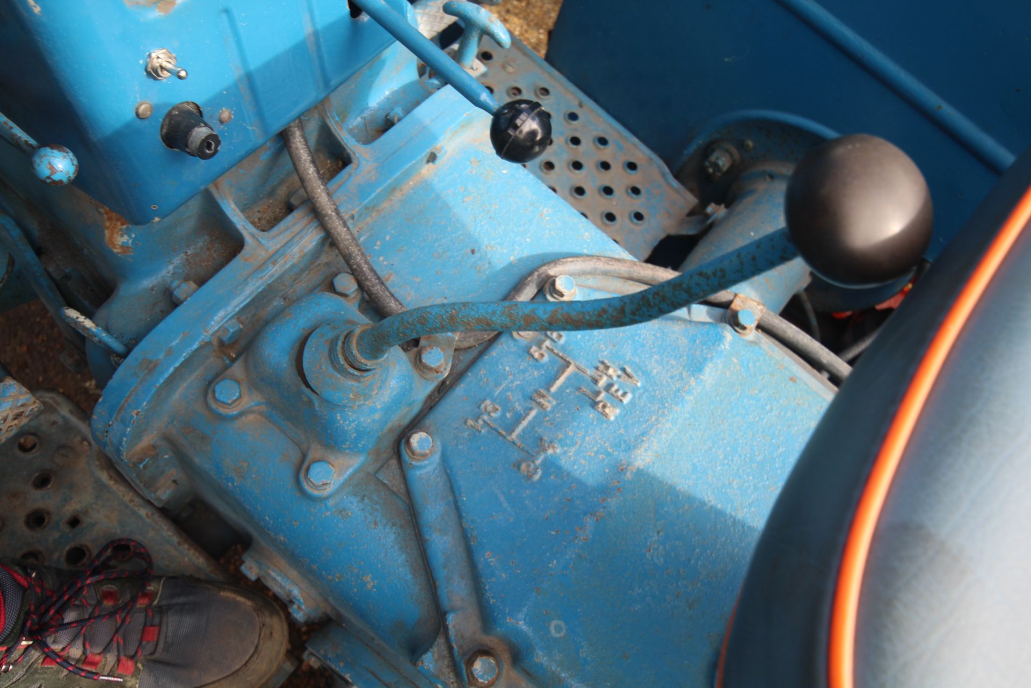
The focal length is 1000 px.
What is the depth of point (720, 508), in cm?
62.5
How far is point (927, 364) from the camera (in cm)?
36.9
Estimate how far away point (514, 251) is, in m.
0.69
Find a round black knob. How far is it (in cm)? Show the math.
Pixel: (859, 210)
Edge pixels: (824, 143), (894, 279)
Size in pixels = √((894 − 824)² + (279 − 143)²) = 153 px
True size ≈ 5.7 cm
Depth = focal length × true size ÷ size in pixels = 1000 × 5.7 ÷ 153 = 37.3 cm
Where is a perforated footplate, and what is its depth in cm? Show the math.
Pixel: (593, 155)
Edge pixels: (484, 39), (667, 233)
Size in pixels = √((667 − 484)² + (233 − 39)²) = 267 px
True size ≈ 23.7 cm
Depth = focal length × true size ÷ size in pixels = 1000 × 23.7 ÷ 267 = 88.8 cm
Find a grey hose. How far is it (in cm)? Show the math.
Pixel: (658, 278)
Edge pixels: (525, 278), (850, 367)
Size in pixels = √((850 − 525)² + (367 − 278)²) = 337 px
True size ≈ 23.0 cm
Depth = focal length × true size ÷ size in pixels = 1000 × 23.0 ÷ 337 = 68.2 cm
